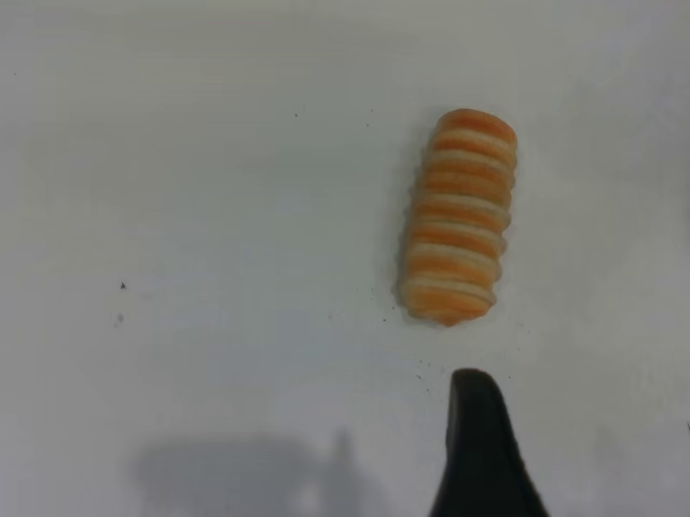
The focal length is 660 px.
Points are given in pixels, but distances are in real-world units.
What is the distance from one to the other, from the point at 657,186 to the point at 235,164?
30.3 cm

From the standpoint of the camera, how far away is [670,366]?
1.467 feet

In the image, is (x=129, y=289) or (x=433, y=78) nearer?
(x=129, y=289)

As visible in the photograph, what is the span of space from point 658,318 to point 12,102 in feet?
1.493

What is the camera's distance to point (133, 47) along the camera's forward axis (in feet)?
1.507

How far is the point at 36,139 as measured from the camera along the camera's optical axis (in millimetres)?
432

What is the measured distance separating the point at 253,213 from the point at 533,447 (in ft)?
0.769

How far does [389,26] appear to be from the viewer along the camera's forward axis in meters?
0.492

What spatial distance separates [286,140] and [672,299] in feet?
0.947

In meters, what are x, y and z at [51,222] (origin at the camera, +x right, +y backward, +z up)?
(-0.189, -0.419, 0.028)

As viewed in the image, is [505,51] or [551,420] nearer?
[551,420]

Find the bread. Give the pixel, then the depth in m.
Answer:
(458, 215), 0.415 m

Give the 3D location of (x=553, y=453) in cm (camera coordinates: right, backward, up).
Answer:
(12.7, -42.0, -11.8)

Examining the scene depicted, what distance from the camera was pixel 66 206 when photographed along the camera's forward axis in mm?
423

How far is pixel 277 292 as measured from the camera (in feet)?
1.398

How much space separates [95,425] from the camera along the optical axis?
38.9 cm

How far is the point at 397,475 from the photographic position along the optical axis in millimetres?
403
